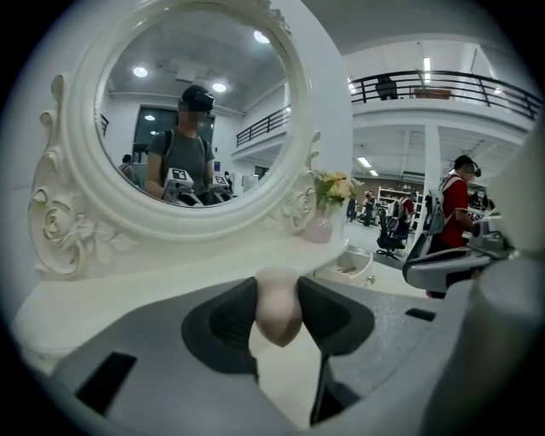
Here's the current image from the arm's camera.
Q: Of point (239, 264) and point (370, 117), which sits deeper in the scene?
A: point (370, 117)
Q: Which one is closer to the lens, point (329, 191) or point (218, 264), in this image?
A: point (218, 264)
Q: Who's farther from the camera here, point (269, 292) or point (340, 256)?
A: point (340, 256)
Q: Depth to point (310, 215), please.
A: 37.1 centimetres
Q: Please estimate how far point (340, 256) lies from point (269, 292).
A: 35.8 centimetres
